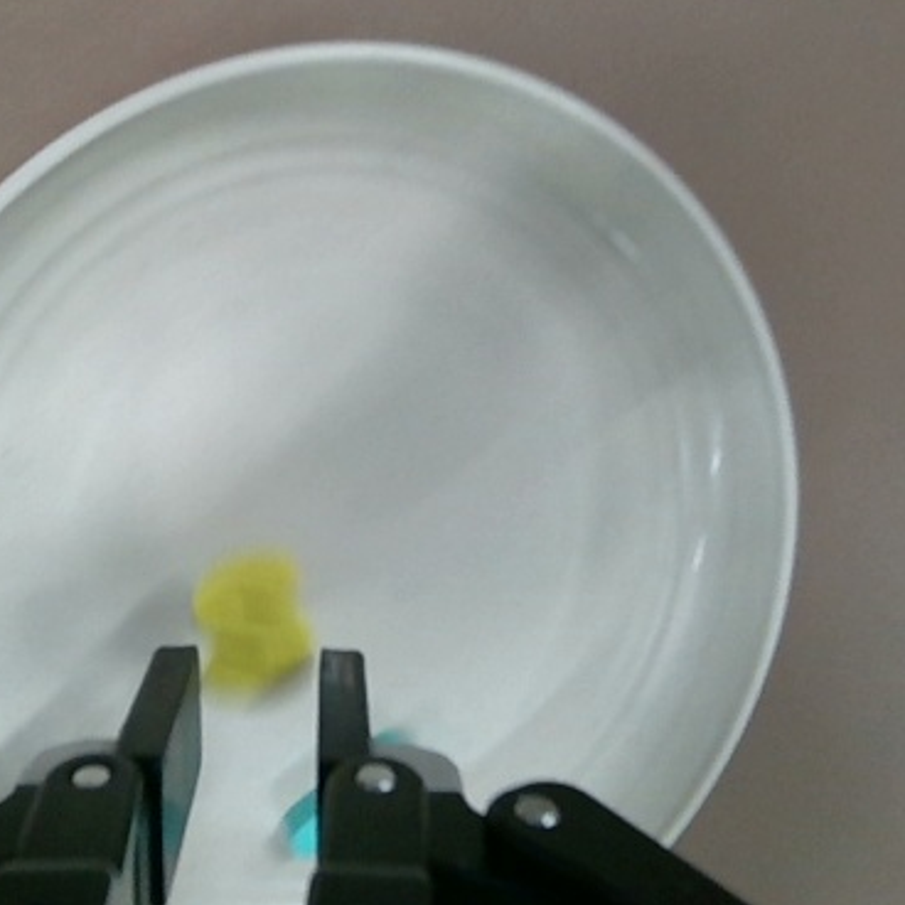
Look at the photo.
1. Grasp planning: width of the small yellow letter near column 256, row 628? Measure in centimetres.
2.3 cm
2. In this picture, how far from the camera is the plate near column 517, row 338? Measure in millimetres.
209 mm
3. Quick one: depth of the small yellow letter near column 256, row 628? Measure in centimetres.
19.8 cm
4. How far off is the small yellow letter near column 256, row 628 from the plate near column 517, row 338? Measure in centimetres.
8.4 cm
